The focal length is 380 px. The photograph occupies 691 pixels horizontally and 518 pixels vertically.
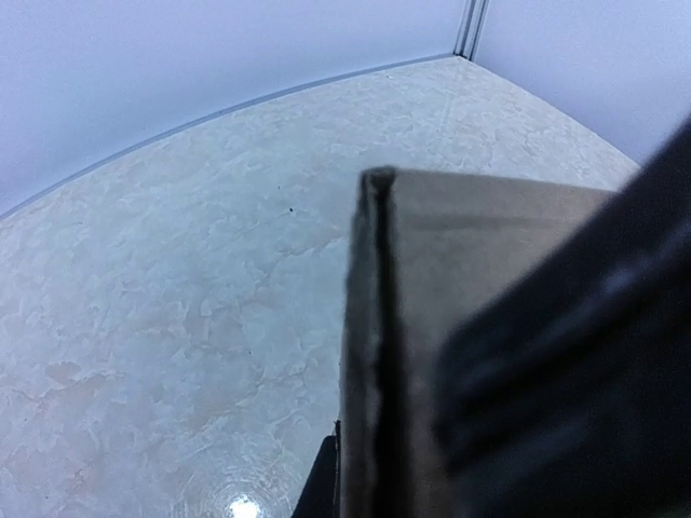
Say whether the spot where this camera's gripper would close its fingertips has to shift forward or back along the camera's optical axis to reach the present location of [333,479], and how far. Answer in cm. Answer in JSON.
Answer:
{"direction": "back", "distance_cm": 2.4}

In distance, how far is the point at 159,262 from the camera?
0.250m

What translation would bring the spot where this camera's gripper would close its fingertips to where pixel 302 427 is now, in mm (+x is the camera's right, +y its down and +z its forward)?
(-25, 39, 96)

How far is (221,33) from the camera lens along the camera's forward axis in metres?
0.352

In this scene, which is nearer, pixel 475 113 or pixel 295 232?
pixel 295 232

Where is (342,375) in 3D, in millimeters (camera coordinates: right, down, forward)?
(-2, 66, 211)

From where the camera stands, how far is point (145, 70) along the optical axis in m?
0.322

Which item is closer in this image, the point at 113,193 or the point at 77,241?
the point at 77,241

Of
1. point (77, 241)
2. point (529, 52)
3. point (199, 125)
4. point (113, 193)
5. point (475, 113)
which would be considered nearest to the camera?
point (77, 241)

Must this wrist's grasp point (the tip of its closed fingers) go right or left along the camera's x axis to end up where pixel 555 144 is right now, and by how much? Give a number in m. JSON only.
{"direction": "right", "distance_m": 0.261}

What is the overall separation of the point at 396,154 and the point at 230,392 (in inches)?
10.24

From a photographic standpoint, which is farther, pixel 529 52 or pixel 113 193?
pixel 529 52

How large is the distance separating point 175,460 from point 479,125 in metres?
0.438

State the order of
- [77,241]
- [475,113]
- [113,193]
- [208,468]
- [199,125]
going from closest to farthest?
1. [208,468]
2. [77,241]
3. [113,193]
4. [199,125]
5. [475,113]

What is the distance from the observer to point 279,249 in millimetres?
267

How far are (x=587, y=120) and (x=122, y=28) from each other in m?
0.669

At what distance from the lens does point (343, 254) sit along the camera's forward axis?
269 millimetres

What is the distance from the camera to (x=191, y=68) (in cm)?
35.7

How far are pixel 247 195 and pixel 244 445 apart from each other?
194 millimetres

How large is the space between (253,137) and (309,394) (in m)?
0.258

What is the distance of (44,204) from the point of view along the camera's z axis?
0.911 ft

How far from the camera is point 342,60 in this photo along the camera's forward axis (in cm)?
49.0

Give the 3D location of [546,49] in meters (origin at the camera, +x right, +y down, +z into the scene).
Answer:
(0.341, -0.359, 0.520)

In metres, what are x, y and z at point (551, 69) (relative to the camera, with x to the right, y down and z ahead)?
(0.351, -0.327, 0.535)

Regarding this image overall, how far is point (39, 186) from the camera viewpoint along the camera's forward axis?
0.309 m

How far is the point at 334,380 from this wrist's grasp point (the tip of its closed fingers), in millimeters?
117
